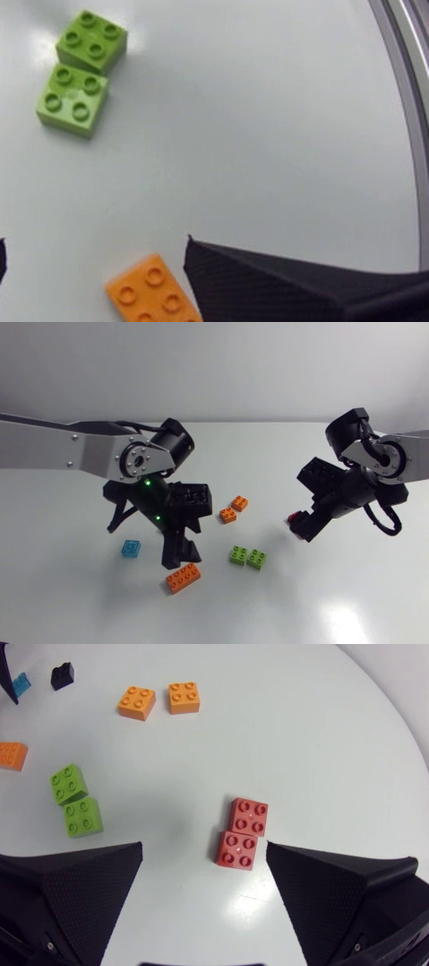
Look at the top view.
[INFO] point column 94, row 260 depth value (centimetres): 17.2
[INFO] the long orange brick at column 158, row 315 camera depth (centimetres): 15.7
[INFO] nearer item, point column 81, row 194 vs point column 299, row 224: point column 81, row 194
[INFO] point column 43, row 11 camera distance (centimetres): 19.7
[INFO] distance camera to point column 293, row 112 (centimetres): 23.0
[INFO] point column 97, row 167 z-depth (centimetres): 18.4
[INFO] point column 173, row 4 distance from viewpoint (centimetres): 22.5
